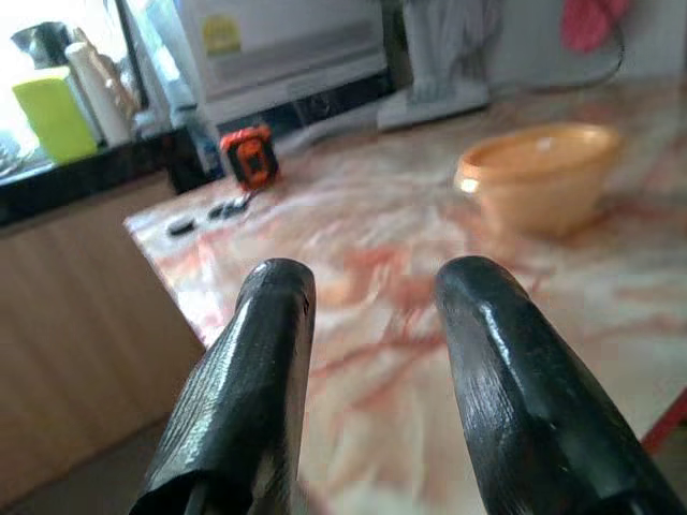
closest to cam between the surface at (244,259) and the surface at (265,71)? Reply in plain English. The surface at (244,259) is closer to the camera.
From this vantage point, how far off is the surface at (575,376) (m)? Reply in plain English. Estimated at 0.062 metres.
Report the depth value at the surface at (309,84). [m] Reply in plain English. Roughly 0.946 metres from the viewpoint.
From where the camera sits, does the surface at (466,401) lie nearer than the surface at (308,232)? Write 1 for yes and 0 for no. 1
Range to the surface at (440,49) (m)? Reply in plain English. Close to 0.813 metres.
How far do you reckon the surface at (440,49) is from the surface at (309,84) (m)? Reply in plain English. About 0.288 metres, straight-line.
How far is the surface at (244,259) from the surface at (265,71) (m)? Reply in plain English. That's roughly 0.617 metres.
